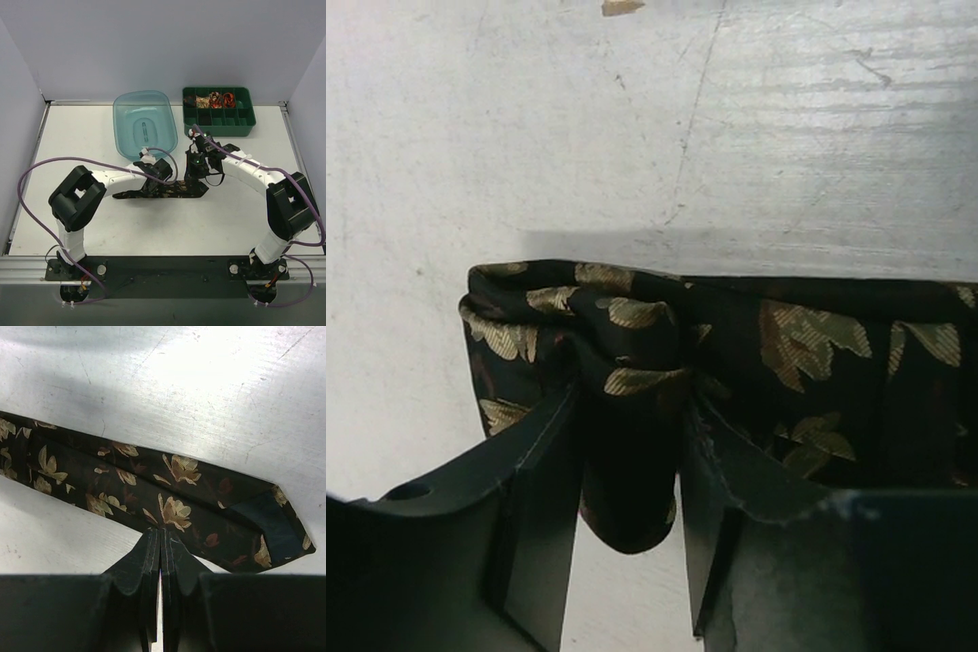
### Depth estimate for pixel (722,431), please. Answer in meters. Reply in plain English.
It's roughly 0.104m from the lens.

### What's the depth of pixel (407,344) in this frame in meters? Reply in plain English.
Its depth is about 0.224m.

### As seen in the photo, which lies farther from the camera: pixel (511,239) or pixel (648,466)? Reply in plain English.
Pixel (511,239), I'd say.

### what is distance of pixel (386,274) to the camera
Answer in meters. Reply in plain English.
It's 0.217m away.

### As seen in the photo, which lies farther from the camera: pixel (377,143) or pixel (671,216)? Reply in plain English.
Pixel (377,143) is the farther one.

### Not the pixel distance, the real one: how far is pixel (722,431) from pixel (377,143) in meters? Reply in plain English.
Just about 0.173m.

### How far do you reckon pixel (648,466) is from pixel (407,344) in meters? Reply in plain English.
Roughly 0.140m in a straight line.

